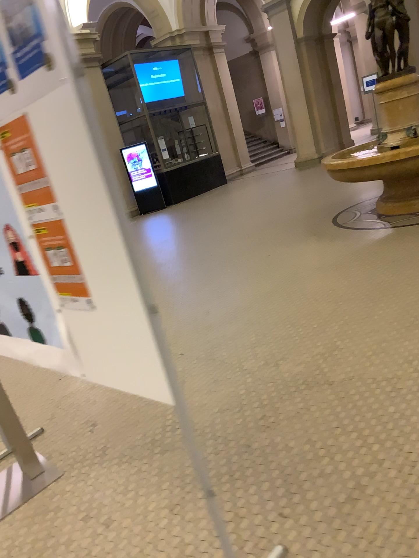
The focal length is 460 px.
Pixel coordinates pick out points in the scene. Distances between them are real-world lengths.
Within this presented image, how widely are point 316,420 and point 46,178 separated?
5.54 ft

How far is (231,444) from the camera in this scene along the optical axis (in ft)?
7.46

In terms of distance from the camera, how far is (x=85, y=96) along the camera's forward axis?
112 cm

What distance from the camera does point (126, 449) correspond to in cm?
246

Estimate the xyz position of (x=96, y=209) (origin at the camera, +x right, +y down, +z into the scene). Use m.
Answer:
(-0.29, -0.17, 1.21)

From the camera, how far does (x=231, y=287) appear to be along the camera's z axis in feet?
15.0

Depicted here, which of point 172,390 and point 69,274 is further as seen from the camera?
point 69,274

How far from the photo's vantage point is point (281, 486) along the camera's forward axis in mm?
1925

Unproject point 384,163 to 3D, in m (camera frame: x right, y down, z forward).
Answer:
(1.88, -1.17, 4.97)

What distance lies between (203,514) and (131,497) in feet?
1.24

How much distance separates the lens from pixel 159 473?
7.25 feet

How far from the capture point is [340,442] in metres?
2.07

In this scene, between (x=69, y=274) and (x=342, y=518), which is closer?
(x=69, y=274)

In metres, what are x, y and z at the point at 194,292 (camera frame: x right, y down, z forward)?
(-0.14, 0.19, 4.68)

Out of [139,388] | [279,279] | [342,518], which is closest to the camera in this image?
[139,388]

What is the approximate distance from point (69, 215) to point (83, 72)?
390mm

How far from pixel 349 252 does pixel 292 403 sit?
2.53 meters

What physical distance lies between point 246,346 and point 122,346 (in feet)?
6.48

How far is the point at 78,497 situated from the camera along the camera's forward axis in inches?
86.7

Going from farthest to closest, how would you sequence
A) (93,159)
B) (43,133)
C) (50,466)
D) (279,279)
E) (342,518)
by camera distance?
(279,279) > (50,466) > (342,518) > (43,133) > (93,159)

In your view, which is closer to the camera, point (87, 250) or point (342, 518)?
point (87, 250)

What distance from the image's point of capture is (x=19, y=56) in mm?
1209

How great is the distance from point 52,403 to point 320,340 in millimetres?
1887
